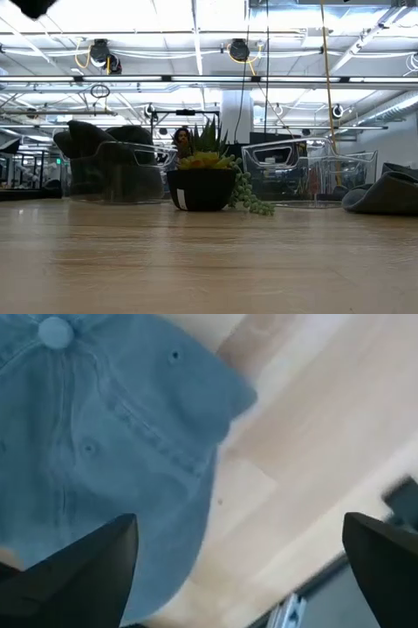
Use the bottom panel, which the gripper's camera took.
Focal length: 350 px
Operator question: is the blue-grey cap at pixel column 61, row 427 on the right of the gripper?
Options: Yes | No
No
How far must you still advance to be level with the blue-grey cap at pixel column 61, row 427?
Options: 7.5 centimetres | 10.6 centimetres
7.5 centimetres
